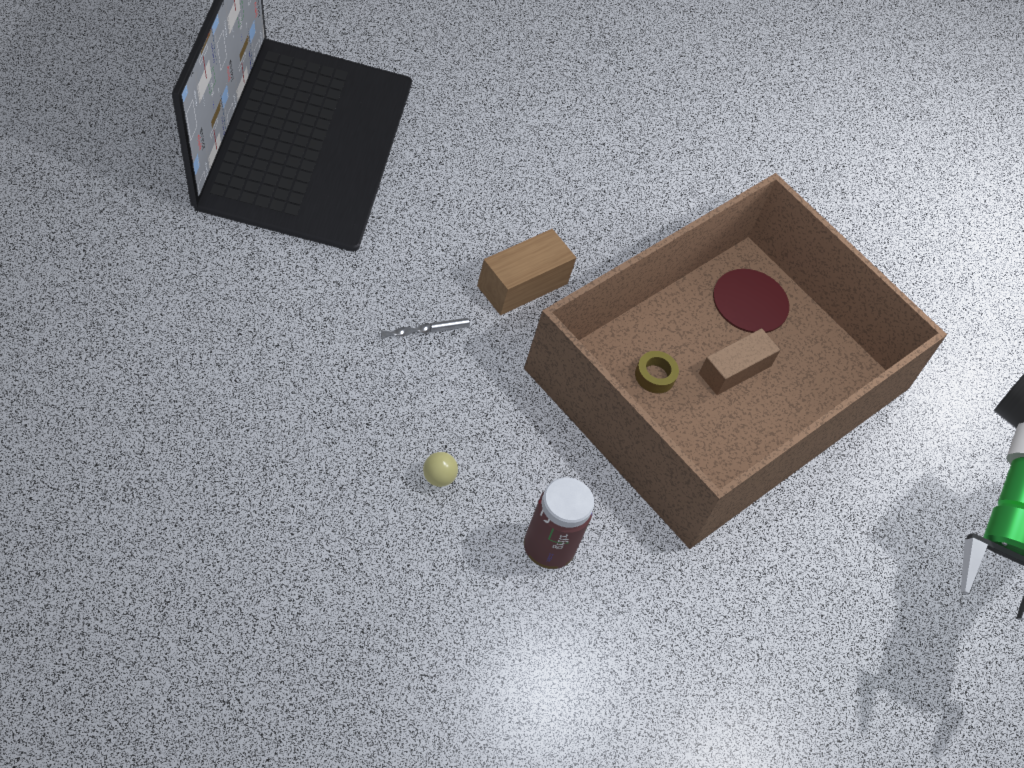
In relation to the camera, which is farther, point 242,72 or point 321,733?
point 242,72

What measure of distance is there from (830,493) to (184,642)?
776 millimetres

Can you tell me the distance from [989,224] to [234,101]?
1.046 meters

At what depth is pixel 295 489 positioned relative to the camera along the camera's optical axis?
1722mm

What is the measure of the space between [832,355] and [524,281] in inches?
16.25

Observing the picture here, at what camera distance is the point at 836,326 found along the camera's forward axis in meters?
1.989

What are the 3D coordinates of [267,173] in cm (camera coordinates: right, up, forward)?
(-31.0, 26.7, 195.1)

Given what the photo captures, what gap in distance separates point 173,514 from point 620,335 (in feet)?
1.951

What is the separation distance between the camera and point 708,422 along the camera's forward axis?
1.869 metres

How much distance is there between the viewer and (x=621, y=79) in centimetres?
217.5

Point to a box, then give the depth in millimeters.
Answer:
(739,361), 1881 millimeters

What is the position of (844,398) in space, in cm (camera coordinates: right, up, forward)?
(41.6, -1.8, 192.6)

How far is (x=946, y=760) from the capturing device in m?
1.679

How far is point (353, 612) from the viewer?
1.652 m

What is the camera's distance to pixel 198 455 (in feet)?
5.657

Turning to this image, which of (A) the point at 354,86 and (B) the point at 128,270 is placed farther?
(A) the point at 354,86

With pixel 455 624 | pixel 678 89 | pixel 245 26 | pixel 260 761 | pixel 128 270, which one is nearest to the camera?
pixel 260 761

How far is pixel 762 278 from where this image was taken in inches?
79.01

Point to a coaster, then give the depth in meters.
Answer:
[751,300], 1.983 meters
